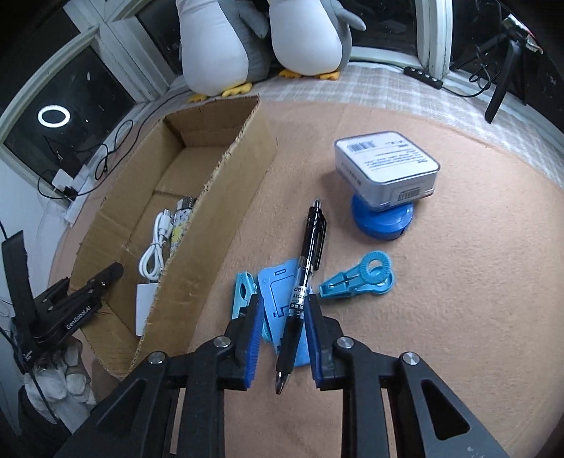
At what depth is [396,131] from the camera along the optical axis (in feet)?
0.622

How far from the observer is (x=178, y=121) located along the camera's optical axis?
22.4 cm

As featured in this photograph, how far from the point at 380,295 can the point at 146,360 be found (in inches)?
5.61

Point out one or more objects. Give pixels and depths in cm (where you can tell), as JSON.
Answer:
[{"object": "tan worktop", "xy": [441, 299], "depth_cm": 12.4}, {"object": "blue ring-headed clip", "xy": [363, 278]}, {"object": "blue disc", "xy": [382, 220], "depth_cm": 14.3}, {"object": "light blue card", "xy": [279, 299], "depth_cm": 15.2}, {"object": "black pen", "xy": [306, 282], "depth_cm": 14.4}]

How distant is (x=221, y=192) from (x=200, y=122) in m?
0.144

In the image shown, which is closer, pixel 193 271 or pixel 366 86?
pixel 193 271

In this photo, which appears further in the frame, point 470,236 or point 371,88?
point 371,88

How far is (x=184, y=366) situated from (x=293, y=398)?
97mm

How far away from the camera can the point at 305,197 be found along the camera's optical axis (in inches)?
7.29

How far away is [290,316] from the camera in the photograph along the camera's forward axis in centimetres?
13.5

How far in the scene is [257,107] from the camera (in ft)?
0.495

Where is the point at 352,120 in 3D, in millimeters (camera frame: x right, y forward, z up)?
(79, 210, 142)

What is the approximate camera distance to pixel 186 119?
0.218 m

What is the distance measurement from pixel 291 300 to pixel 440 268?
0.376ft

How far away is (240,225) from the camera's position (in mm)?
192

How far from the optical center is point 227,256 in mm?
183

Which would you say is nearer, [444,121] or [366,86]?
[444,121]

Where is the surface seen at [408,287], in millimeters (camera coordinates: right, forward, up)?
(89, 135, -31)
